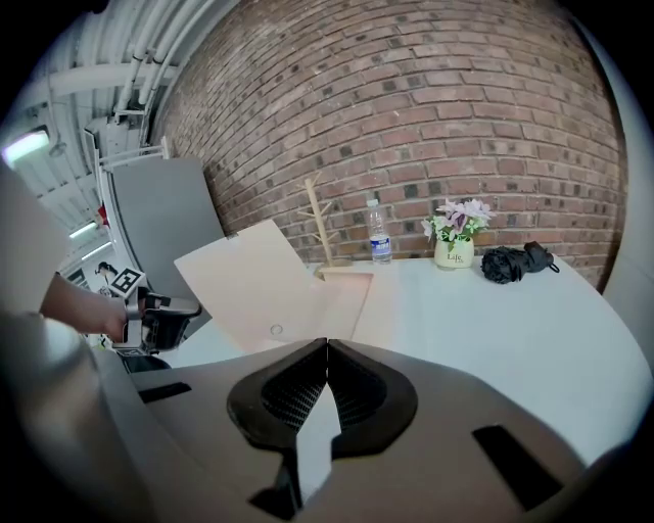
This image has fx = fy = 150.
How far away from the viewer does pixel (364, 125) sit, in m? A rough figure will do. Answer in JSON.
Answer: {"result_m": 0.39}
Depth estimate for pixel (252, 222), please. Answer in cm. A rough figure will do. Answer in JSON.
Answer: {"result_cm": 78}
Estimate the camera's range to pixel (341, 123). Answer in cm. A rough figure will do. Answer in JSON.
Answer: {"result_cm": 41}
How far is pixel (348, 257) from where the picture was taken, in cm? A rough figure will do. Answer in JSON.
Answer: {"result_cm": 64}
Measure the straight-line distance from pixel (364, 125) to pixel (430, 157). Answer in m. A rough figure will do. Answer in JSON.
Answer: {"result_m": 0.23}
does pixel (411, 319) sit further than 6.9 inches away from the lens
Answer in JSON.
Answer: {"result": true}
